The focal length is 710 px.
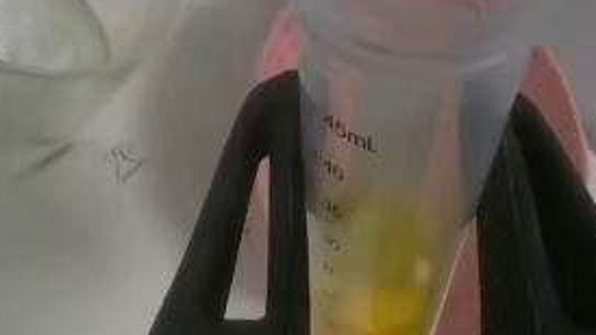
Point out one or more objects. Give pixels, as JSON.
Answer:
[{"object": "tube", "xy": [388, 146]}]

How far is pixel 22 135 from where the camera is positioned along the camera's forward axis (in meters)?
0.266

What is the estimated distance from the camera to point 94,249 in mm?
270

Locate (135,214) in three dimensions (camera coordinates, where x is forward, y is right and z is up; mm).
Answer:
(279, -63, -18)

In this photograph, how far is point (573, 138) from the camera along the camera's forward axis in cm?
29.2

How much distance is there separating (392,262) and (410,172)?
2.1cm

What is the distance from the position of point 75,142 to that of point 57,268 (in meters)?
0.048

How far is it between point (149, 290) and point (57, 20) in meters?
0.111

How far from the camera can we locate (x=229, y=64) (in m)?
0.307

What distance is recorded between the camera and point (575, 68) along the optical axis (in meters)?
0.365

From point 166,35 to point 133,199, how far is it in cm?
7.0

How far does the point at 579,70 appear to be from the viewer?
0.365 m

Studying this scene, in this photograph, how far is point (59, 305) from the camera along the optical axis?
0.262m

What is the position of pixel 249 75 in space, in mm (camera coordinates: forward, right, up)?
(310, -21, 41)

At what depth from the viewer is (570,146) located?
29.2 cm
